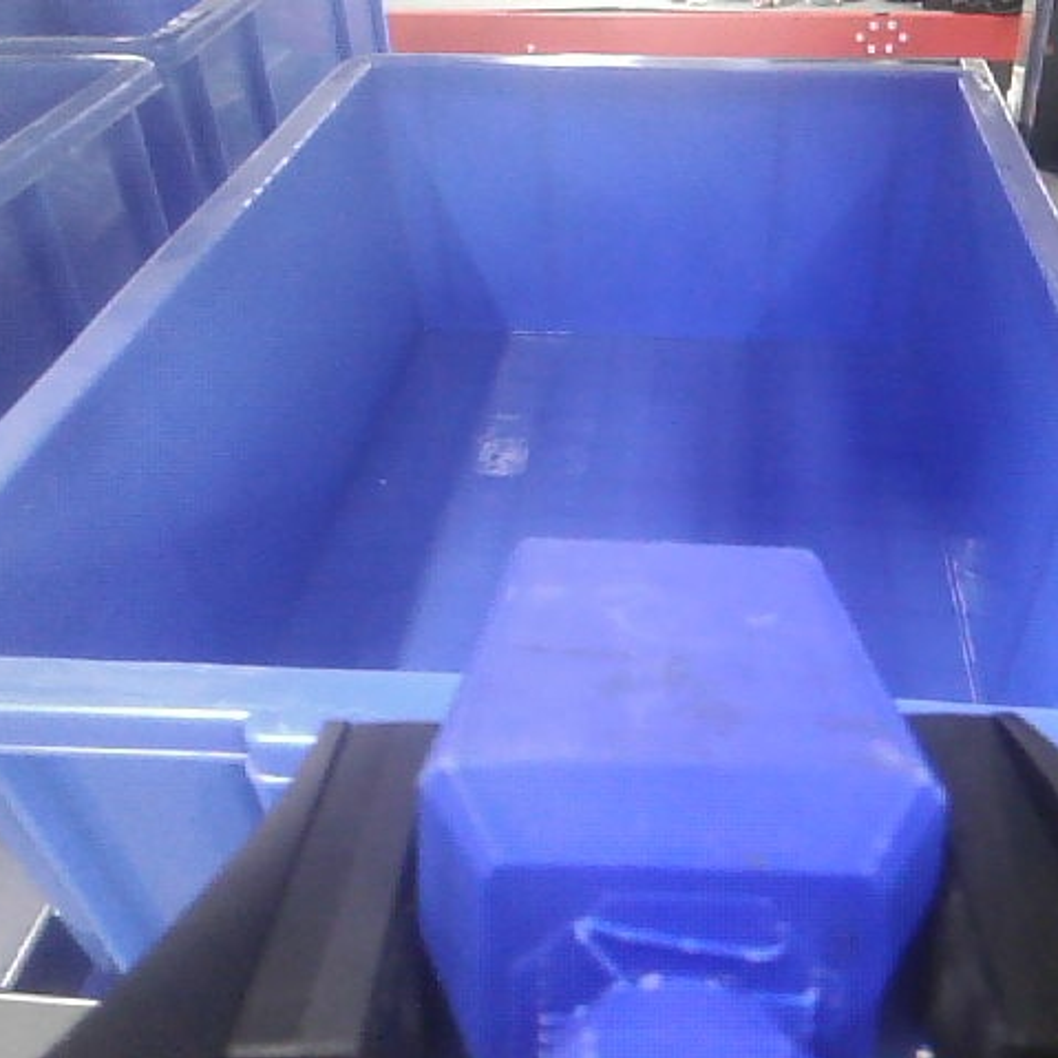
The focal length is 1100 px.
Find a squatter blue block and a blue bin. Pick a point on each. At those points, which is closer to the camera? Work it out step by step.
Squatter blue block: at (683, 807), depth ≈ 7.5 cm
Blue bin: at (506, 299), depth ≈ 68.2 cm
Depths: 7.5 < 68.2
Closer: squatter blue block
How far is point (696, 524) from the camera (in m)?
0.552
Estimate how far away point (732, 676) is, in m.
0.091
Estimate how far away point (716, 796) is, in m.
0.077
